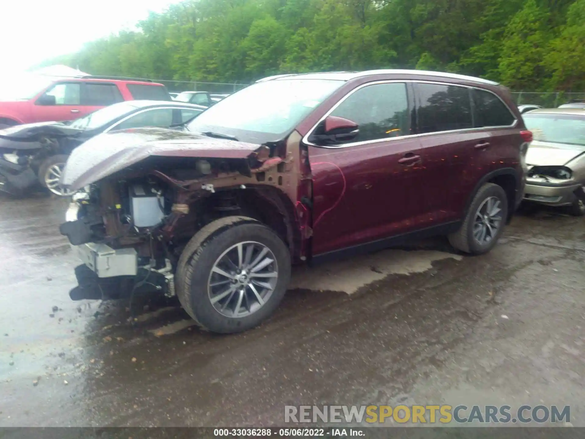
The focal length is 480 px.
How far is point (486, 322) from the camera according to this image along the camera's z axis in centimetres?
411

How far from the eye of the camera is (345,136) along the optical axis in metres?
4.00

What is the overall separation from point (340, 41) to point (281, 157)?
93.3ft

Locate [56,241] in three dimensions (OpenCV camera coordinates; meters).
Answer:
(-2.82, 0.26, 5.74)

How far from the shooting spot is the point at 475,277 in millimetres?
5062

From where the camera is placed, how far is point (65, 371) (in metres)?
3.23

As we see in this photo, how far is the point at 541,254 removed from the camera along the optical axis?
5.84m

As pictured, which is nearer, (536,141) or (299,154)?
(299,154)

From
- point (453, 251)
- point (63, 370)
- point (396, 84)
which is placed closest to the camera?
point (63, 370)

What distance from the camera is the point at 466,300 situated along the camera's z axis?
452 centimetres

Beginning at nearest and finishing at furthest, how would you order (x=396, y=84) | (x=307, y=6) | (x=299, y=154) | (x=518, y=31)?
(x=299, y=154), (x=396, y=84), (x=518, y=31), (x=307, y=6)

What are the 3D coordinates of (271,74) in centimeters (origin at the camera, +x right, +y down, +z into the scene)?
(-150, -1011, 3353)

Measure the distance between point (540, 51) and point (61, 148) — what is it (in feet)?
77.6

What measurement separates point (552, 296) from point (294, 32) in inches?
1320

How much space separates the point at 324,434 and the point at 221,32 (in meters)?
39.6

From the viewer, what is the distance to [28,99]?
32.4 feet

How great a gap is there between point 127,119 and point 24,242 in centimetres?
276

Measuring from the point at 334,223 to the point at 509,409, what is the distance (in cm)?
189

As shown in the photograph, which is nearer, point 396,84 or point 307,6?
point 396,84

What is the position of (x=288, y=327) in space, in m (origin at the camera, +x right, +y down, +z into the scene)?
(-0.03, 0.88, 3.88)

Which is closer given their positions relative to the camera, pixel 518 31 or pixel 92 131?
pixel 92 131

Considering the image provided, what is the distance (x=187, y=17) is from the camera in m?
48.2

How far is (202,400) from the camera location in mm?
2984
